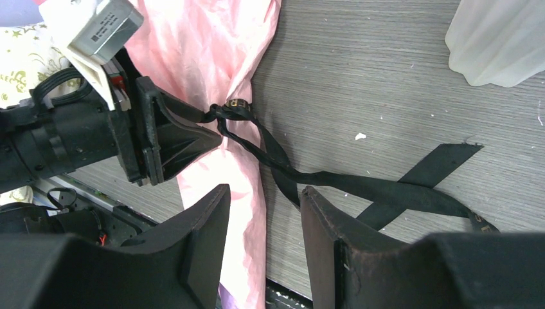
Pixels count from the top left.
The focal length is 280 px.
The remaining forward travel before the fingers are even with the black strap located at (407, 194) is 6.2 cm.
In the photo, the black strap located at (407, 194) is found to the right of the gripper.
